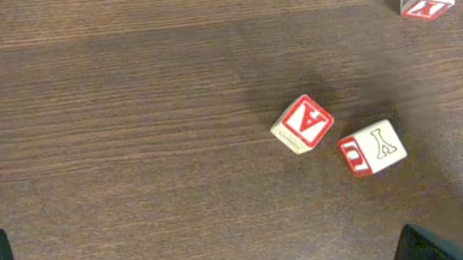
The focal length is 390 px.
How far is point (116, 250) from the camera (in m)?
0.277
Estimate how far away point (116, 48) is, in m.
0.314
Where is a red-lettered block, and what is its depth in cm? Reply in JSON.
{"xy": [300, 126], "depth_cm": 27.9}
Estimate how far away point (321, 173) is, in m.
0.304
